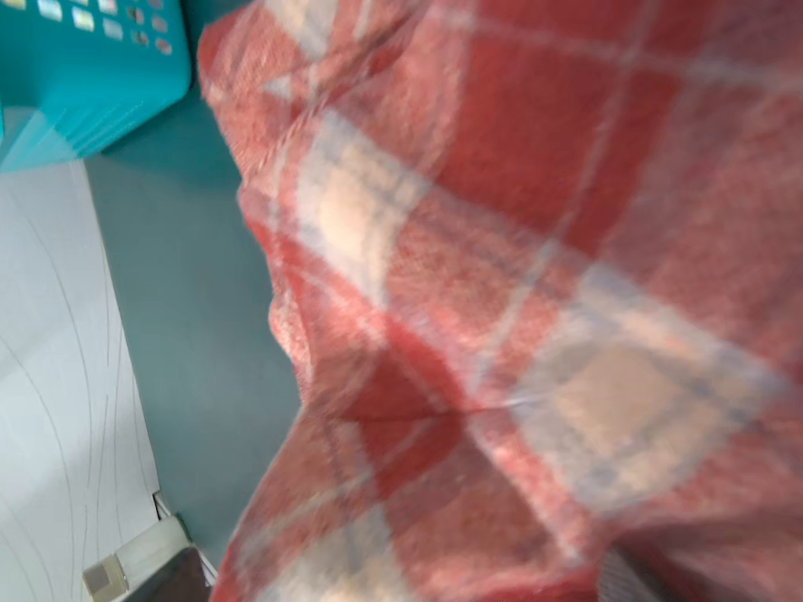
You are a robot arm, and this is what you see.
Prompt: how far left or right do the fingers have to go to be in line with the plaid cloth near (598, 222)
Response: Right 44mm.

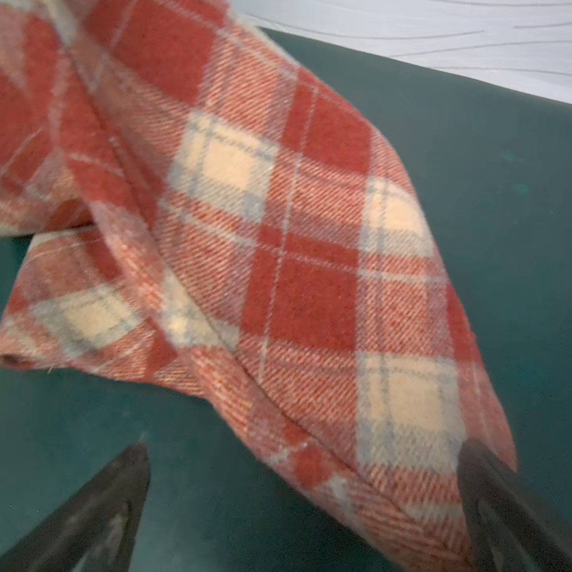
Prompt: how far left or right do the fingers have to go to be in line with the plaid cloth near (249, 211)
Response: Left 24mm.

